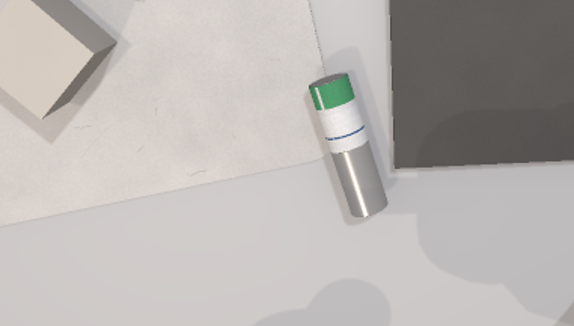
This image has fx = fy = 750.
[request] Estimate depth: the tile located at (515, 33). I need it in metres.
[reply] Roughly 0.254 meters.
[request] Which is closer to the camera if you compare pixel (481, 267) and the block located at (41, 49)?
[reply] The block located at (41, 49).
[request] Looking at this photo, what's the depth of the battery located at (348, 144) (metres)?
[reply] Roughly 0.259 meters.
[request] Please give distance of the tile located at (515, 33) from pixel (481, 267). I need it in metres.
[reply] Roughly 0.091 meters.
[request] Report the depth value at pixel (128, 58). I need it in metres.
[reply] Roughly 0.272 meters.
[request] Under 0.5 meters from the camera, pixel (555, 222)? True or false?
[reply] True.
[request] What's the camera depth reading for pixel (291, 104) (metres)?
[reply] Roughly 0.272 meters.
